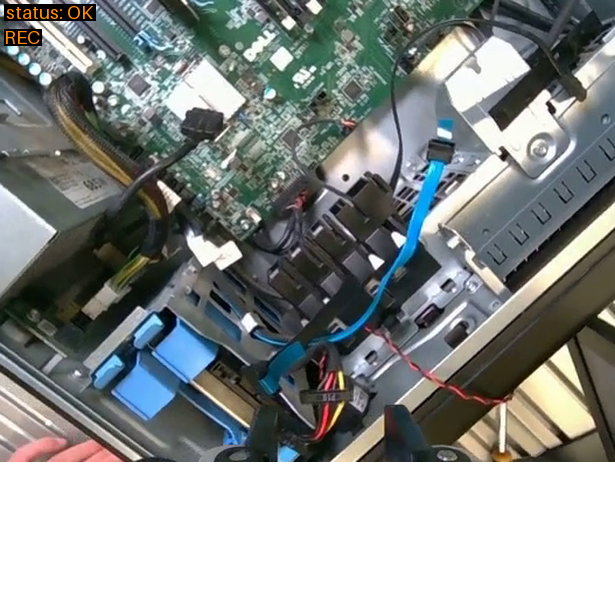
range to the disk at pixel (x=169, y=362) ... 24 centimeters
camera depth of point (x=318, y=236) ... 30 centimeters
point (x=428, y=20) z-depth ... 35 centimeters
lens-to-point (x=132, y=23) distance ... 32 centimeters
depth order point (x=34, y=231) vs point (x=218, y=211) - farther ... point (x=218, y=211)
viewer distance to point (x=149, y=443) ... 25 centimeters
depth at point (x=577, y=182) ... 30 centimeters
